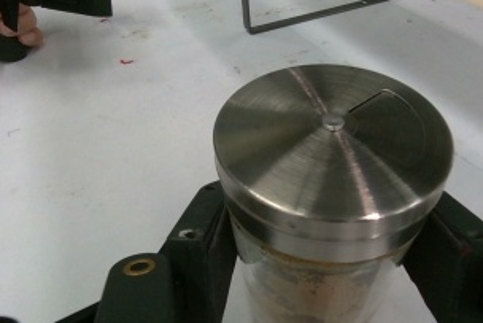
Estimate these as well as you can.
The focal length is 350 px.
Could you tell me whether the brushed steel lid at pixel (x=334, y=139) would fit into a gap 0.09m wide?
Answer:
Yes
